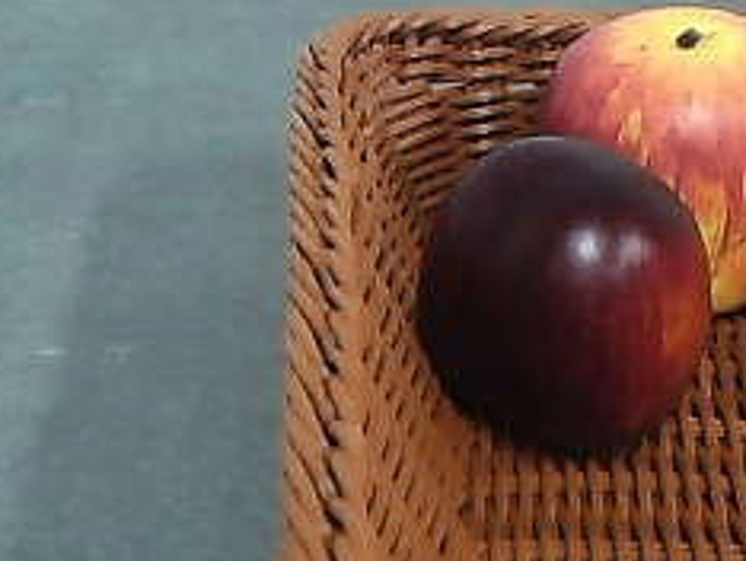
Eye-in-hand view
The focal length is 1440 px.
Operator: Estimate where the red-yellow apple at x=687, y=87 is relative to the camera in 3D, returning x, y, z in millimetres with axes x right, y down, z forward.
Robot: (83, -55, 340)
